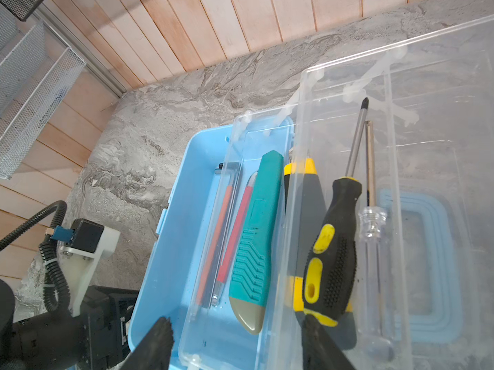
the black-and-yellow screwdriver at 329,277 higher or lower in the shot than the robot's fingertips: higher
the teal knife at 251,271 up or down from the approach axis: down
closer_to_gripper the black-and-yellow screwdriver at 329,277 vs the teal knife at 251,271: black-and-yellow screwdriver
